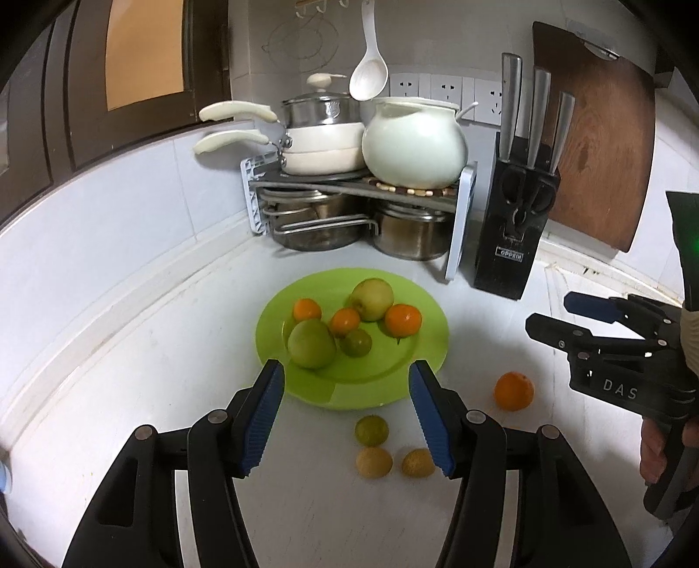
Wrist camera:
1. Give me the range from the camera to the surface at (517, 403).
Estimated at 7.9 inches.
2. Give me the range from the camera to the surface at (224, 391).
Estimated at 9.9 inches.
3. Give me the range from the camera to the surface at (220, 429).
Estimated at 2.7 inches.
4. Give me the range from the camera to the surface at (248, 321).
Estimated at 13.3 inches.
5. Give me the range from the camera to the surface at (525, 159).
Estimated at 9.2 inches.
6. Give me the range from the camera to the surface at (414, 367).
Estimated at 4.3 inches.
